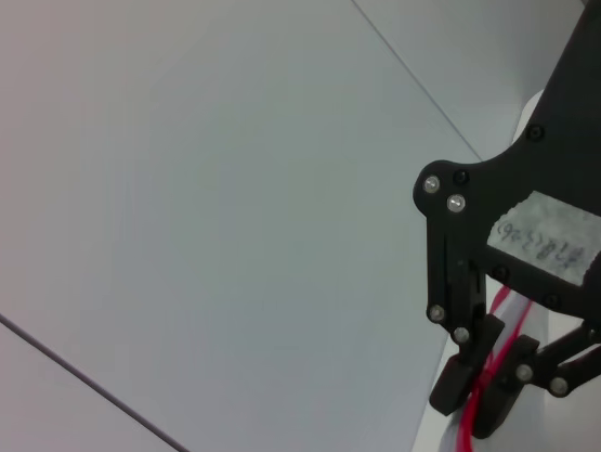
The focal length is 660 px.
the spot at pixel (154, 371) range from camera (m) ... 0.379
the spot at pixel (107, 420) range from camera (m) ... 0.355
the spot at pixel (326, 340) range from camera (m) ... 0.477
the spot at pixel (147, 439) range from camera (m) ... 0.368
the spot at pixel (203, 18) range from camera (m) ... 0.463
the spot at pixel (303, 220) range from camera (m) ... 0.489
